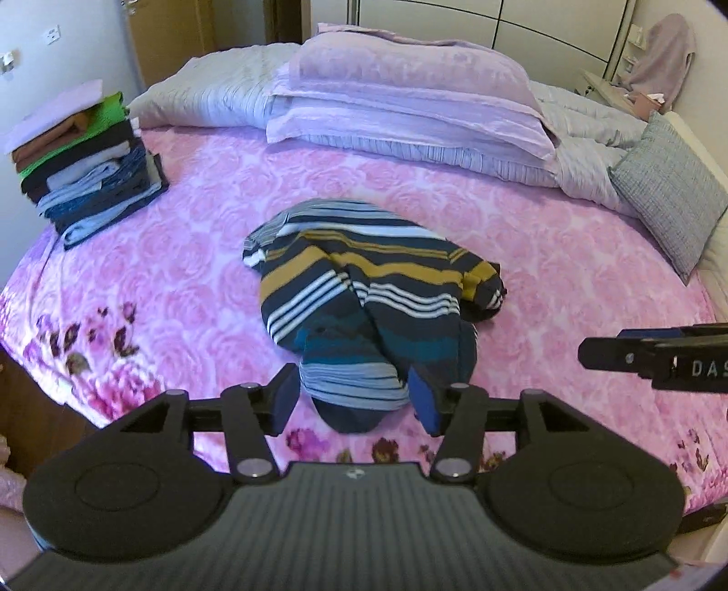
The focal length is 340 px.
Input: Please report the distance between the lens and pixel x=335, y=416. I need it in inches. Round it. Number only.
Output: 18
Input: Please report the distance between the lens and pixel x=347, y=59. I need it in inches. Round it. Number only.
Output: 27
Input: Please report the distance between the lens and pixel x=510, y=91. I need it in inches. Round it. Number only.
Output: 26
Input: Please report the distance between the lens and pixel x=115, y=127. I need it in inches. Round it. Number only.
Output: 21
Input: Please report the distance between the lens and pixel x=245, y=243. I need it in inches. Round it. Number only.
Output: 25
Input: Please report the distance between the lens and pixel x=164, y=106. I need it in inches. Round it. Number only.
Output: 32
